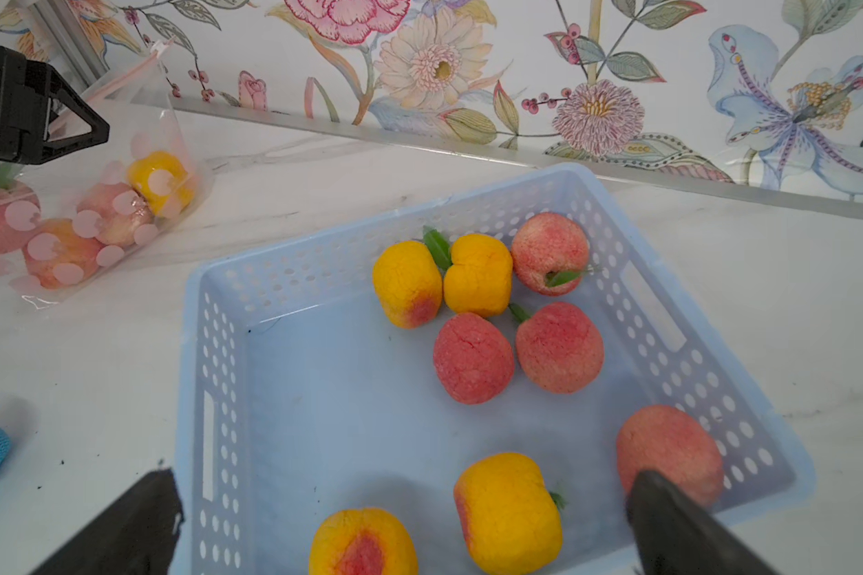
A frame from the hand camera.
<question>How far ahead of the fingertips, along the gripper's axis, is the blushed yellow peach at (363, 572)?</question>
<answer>8.5 centimetres in the pointing direction.</answer>
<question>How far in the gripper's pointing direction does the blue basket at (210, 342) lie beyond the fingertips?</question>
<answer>About 21.4 centimetres along the axis.</answer>
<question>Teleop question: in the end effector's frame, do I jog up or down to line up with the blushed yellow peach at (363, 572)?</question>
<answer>You'd move down.</answer>
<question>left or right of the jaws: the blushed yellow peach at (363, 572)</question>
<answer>I'd say left.</answer>
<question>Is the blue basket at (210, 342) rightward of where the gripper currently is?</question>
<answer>nope</answer>
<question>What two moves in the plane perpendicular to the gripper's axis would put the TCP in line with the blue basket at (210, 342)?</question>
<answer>Move the gripper 14.3 centimetres to the left and 13.2 centimetres down.</answer>
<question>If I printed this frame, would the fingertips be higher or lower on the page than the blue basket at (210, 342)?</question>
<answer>In the frame, the fingertips appear lower than the blue basket at (210, 342).</answer>
